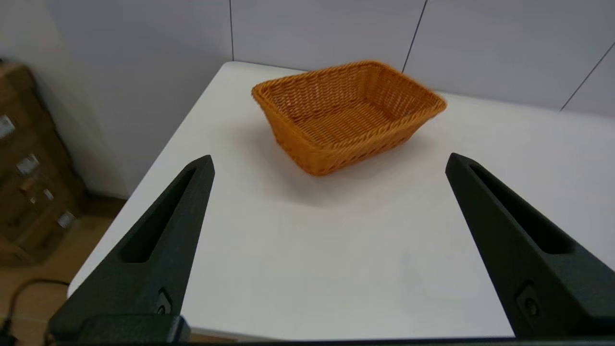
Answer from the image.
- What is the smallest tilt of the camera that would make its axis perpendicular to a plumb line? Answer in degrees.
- Approximately 43 deg.
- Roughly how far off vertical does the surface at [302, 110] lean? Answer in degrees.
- Approximately 12 deg.
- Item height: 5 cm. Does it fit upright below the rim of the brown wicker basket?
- Yes.
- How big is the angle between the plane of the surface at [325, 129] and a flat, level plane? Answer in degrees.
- Approximately 2 deg.
